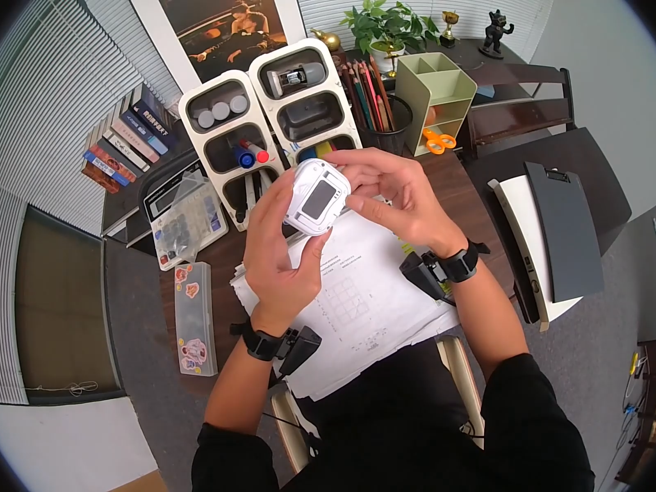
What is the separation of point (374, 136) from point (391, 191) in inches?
5.01

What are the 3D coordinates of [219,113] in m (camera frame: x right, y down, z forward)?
(-0.143, -0.176, 0.280)

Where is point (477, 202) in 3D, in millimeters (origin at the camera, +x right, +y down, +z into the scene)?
(249, -73, 366)

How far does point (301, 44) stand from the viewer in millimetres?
235

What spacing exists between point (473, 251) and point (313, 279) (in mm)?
186

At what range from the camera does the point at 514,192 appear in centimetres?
42.9

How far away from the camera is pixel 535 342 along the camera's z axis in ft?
2.910

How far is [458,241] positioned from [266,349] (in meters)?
0.250

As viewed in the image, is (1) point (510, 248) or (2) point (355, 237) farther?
(1) point (510, 248)

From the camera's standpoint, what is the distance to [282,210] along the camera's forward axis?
196 mm

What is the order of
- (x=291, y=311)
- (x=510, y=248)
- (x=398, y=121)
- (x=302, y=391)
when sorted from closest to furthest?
(x=291, y=311) → (x=302, y=391) → (x=398, y=121) → (x=510, y=248)

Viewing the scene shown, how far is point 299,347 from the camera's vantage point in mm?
296

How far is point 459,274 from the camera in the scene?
0.262 m

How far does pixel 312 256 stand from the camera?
25.4cm

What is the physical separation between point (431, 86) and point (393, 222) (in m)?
0.229

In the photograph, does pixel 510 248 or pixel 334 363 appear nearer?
pixel 334 363

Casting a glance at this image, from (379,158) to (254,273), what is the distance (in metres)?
0.153

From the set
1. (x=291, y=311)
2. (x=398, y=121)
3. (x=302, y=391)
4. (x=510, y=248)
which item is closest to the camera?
(x=291, y=311)

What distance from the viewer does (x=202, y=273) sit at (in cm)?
37.1

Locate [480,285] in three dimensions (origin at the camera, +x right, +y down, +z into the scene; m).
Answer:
(0.181, 0.047, 0.259)

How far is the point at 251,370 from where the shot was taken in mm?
273

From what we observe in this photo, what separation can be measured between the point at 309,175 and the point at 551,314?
53.4cm

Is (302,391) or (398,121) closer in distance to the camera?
(302,391)
